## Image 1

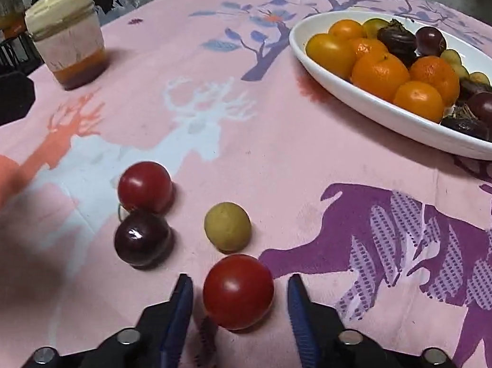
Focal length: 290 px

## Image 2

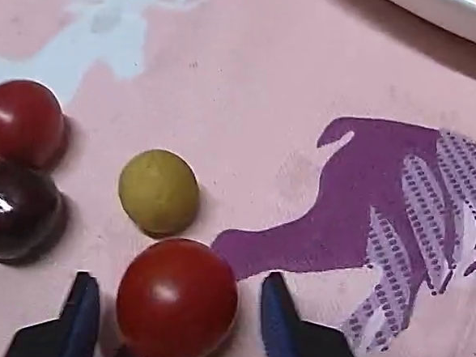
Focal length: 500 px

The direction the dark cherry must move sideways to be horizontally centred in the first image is right.
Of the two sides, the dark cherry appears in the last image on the left.
